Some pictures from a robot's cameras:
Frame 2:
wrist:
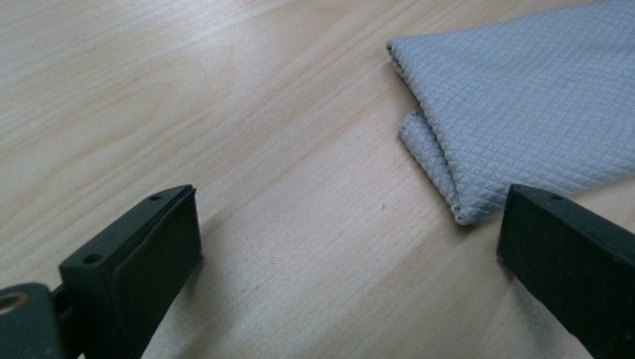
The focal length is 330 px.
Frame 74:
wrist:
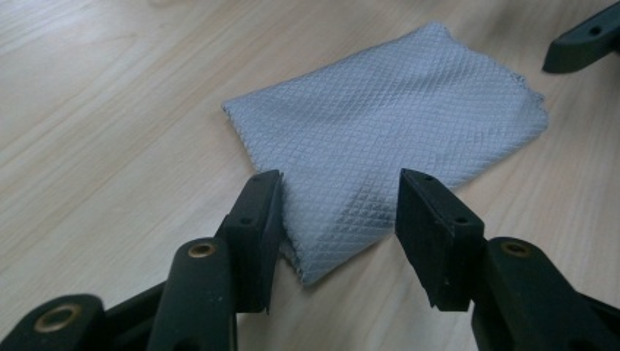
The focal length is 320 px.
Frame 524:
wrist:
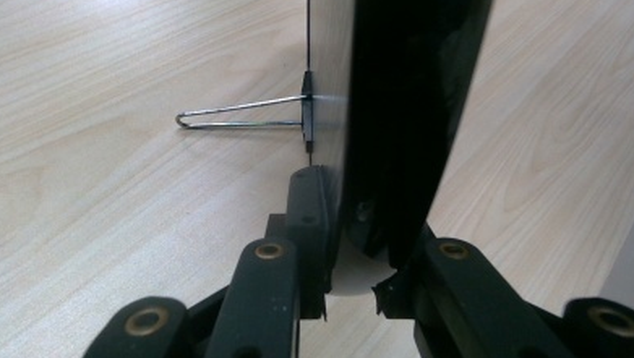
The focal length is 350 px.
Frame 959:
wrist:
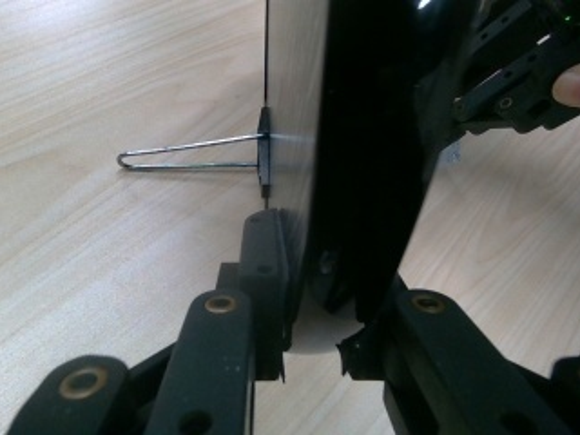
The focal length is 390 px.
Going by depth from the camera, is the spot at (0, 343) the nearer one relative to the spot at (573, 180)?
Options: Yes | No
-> Yes
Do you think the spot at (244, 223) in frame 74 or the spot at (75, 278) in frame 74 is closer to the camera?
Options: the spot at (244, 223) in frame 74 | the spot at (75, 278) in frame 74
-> the spot at (244, 223) in frame 74
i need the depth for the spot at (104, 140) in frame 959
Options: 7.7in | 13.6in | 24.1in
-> 7.7in
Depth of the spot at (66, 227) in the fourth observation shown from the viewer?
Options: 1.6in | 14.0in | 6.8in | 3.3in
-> 6.8in
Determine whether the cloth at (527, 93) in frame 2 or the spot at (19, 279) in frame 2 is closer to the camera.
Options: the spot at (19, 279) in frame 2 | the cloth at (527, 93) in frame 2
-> the spot at (19, 279) in frame 2
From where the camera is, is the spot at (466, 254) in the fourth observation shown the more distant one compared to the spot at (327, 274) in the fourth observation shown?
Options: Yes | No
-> Yes
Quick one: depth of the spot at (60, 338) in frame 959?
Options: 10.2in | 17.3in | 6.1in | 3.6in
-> 6.1in
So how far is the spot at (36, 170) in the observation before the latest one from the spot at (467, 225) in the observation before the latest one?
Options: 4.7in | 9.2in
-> 9.2in
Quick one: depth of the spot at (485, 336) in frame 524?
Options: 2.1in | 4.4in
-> 2.1in
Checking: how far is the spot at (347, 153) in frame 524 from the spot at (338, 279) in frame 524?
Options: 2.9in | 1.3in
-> 1.3in
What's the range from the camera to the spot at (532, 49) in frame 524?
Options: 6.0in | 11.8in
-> 11.8in
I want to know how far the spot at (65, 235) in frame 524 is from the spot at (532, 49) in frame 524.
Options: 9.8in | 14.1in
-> 14.1in
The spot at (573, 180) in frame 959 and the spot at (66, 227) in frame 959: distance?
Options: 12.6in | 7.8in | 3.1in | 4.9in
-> 12.6in
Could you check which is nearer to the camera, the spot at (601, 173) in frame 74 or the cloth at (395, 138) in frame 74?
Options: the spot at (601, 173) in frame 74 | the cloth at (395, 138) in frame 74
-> the cloth at (395, 138) in frame 74
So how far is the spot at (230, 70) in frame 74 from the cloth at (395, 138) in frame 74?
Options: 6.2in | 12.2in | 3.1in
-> 3.1in
